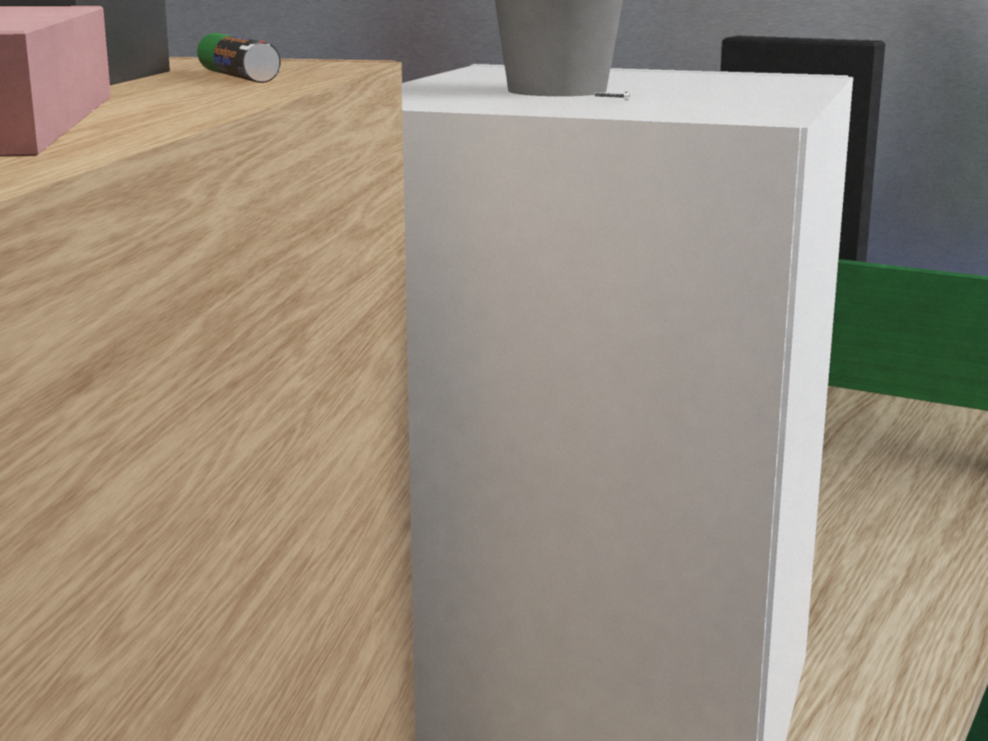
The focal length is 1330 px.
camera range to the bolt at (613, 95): 81.4 cm
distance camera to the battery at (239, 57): 59.2 cm
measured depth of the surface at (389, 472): 72.5 cm
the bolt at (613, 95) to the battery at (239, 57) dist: 29.2 cm
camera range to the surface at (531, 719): 85.5 cm
